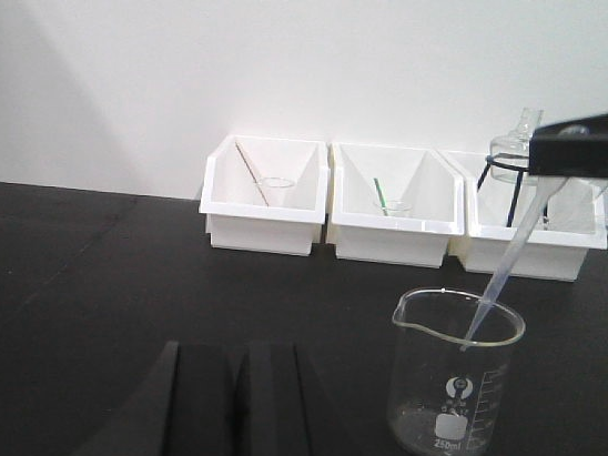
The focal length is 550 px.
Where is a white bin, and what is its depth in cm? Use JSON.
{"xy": [414, 176], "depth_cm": 84.1}
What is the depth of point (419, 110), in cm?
82.9
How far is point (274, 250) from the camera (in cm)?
70.2
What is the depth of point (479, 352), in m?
0.329
